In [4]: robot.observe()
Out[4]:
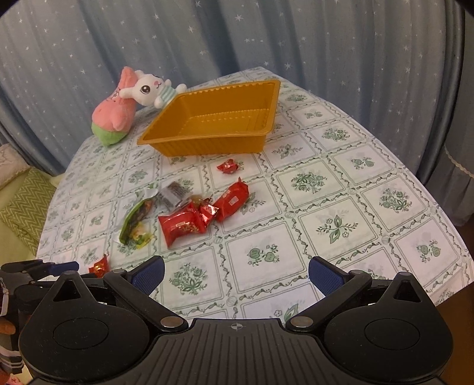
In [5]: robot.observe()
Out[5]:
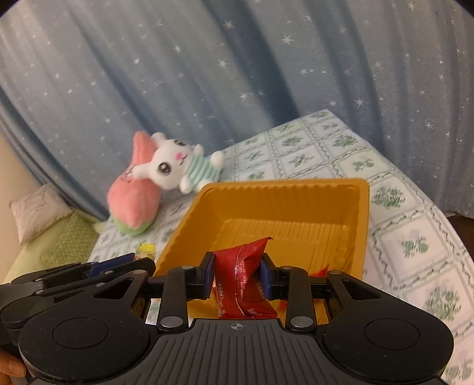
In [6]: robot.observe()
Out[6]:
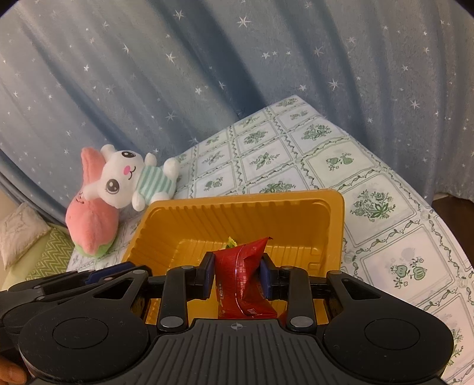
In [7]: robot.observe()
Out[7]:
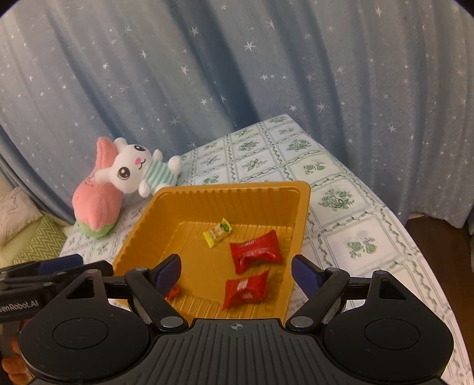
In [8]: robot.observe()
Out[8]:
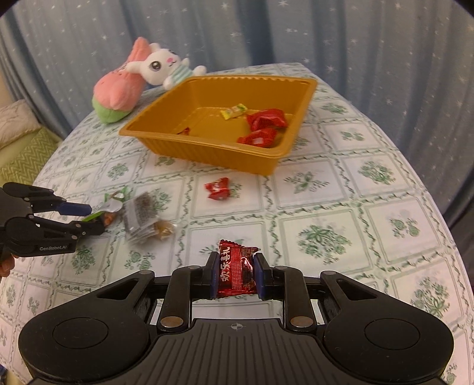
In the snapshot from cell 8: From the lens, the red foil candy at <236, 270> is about 13 cm away.
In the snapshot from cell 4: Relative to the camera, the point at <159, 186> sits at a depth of 41 cm.
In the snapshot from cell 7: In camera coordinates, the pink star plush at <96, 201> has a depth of 42 cm.
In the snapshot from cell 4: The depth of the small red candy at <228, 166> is 36 cm.
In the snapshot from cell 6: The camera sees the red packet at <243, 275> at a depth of 12 cm.
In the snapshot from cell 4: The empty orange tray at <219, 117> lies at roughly 51 cm from the camera.
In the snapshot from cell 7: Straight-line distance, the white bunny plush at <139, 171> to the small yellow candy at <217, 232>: 24 cm.
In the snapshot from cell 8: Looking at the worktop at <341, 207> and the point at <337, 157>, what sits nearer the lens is the worktop at <341, 207>.
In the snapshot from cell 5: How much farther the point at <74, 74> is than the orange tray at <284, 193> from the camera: 29 cm.
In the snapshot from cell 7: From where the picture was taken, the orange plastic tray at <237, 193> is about 32 cm away.
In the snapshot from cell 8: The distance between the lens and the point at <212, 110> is 42 cm.
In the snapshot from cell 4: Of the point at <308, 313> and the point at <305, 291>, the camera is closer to the point at <308, 313>.
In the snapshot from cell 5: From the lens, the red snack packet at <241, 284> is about 12 cm away.
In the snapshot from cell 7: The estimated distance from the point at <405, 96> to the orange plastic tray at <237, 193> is 60 cm.
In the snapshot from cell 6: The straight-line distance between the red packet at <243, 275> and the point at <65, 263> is 133 cm.
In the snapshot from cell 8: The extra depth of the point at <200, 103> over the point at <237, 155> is 17 cm.
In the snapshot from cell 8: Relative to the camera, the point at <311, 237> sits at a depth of 22 cm.
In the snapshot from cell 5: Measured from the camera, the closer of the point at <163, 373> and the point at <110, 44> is the point at <163, 373>.
